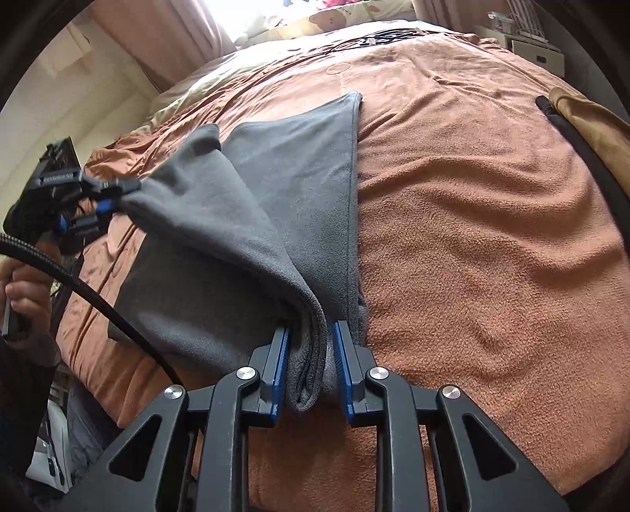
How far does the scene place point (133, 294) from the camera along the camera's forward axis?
0.223 m

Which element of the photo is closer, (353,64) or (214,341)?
(214,341)

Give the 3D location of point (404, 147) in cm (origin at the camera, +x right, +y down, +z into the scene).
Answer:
(9.0, -12.2, 21.9)

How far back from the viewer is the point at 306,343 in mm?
124

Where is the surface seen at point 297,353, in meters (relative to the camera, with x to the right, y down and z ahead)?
(-0.009, 0.043, 0.123)

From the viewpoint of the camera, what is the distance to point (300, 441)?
0.126m

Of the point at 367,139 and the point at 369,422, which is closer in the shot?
the point at 369,422

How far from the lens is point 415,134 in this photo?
22.4 centimetres

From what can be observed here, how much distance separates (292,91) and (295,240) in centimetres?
47.3

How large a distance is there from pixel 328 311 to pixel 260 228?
0.069m

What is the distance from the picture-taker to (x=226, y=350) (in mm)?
153

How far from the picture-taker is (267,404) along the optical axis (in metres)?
0.071

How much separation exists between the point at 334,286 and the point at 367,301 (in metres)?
0.027

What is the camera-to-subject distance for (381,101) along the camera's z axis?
0.295 meters

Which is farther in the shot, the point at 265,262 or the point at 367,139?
the point at 367,139

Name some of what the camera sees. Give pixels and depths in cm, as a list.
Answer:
- rust-orange blanketed bed (472, 236): 14.9 cm
- grey fleece garment (204, 220): 14.9 cm

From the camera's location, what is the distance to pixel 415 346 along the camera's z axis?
13.4 centimetres

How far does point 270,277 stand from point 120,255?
1.395 ft
